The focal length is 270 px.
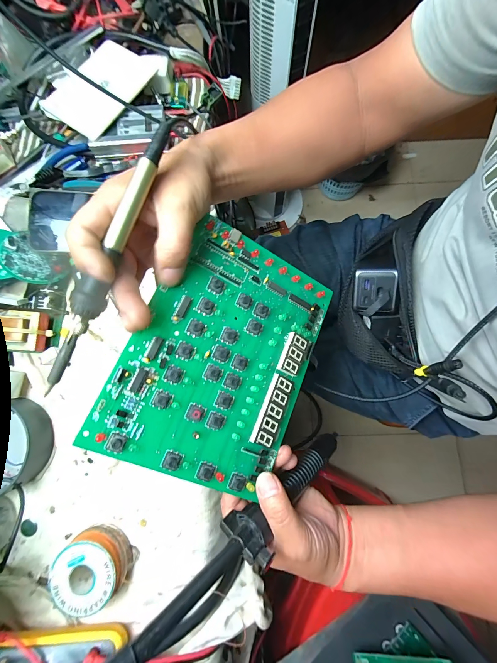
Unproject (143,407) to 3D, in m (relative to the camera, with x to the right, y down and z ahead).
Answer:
(-0.083, 0.060, 0.211)

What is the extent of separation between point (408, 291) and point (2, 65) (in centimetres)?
62.4

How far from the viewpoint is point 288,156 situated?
0.276m

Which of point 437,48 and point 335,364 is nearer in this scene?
point 437,48

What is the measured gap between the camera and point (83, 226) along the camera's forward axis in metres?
0.174

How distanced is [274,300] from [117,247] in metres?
0.144

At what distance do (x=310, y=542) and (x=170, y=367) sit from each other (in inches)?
7.29

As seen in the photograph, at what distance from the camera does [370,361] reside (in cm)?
35.9

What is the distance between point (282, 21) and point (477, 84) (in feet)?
1.641

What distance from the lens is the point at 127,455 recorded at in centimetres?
20.4

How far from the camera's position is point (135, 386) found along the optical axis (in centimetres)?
20.9

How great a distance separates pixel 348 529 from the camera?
0.259m

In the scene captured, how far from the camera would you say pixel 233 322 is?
24.7cm

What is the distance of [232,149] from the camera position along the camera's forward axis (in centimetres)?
24.5

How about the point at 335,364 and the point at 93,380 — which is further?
the point at 335,364

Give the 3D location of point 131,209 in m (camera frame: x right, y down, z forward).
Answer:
(-0.081, -0.084, 0.185)

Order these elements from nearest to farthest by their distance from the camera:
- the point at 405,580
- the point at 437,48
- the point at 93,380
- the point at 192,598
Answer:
the point at 192,598, the point at 437,48, the point at 405,580, the point at 93,380

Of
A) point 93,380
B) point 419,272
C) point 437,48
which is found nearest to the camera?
point 437,48

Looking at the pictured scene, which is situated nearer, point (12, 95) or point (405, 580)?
point (405, 580)

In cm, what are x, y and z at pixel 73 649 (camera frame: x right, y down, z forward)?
(-17.2, 31.4, 26.4)

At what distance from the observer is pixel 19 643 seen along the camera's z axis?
26.1 centimetres

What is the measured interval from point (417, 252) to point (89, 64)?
511 millimetres
